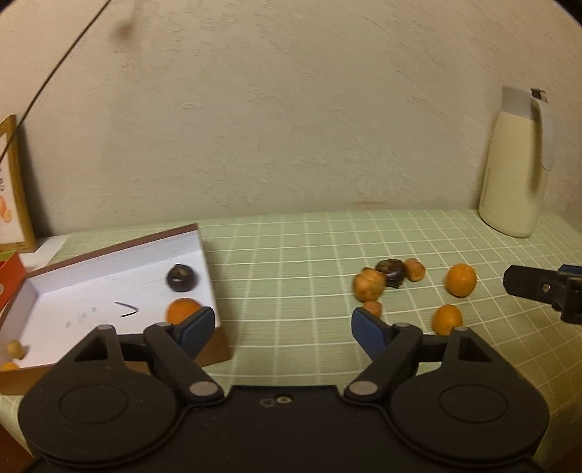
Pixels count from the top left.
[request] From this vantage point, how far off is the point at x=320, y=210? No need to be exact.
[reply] 0.49 m.
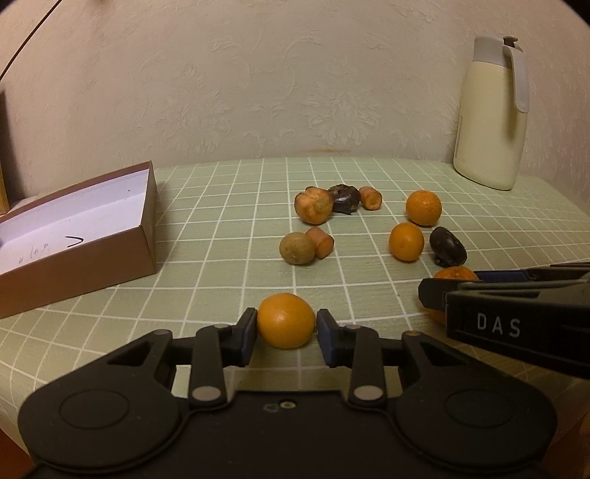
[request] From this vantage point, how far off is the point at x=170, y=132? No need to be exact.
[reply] 0.43 m.
